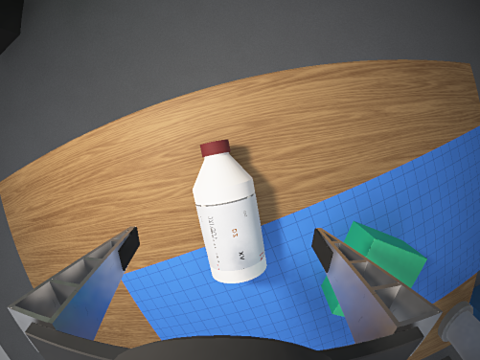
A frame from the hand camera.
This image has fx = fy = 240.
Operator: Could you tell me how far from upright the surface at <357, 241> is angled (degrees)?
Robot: about 0 deg
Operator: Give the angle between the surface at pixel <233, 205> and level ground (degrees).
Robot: about 21 deg
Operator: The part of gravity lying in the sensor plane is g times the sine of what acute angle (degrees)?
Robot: about 8 deg
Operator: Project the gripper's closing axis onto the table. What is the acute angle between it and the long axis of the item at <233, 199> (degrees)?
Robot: about 78 deg
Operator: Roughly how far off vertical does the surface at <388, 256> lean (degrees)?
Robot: about 90 deg
